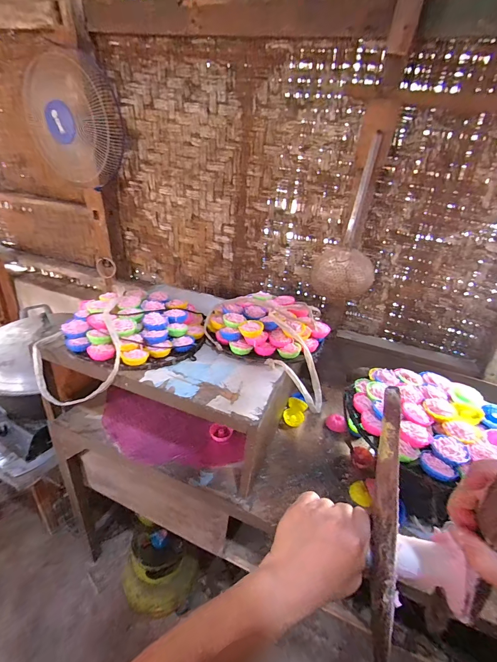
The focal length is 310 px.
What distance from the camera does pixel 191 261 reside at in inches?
52.32

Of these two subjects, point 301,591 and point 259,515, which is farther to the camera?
point 259,515

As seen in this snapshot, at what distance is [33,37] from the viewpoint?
3.494 feet

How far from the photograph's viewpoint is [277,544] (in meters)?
0.299

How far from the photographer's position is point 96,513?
1308 millimetres

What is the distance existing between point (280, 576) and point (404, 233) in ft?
3.313

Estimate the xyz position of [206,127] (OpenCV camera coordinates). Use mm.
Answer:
(-143, -695, 1072)

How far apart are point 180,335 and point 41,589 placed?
3.825 ft

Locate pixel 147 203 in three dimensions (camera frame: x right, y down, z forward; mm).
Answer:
(-414, -520, 1282)

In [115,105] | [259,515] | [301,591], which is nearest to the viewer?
[301,591]

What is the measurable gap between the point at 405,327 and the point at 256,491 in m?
0.773

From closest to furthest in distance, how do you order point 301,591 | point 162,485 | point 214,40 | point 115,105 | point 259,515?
point 301,591, point 259,515, point 162,485, point 214,40, point 115,105

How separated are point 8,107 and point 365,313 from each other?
169.5cm

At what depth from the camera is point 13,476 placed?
1027mm

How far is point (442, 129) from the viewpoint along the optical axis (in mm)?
858

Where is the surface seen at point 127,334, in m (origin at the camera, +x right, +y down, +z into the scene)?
(-0.282, 0.008, 0.735)

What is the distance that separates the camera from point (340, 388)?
1.126 m

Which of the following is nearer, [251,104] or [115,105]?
[251,104]

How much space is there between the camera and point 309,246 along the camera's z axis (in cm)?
111.4

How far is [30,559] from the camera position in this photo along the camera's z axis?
4.022 feet

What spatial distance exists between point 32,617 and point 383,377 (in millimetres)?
1427

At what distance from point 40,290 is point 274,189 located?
1.251 metres

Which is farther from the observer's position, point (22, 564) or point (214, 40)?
point (22, 564)
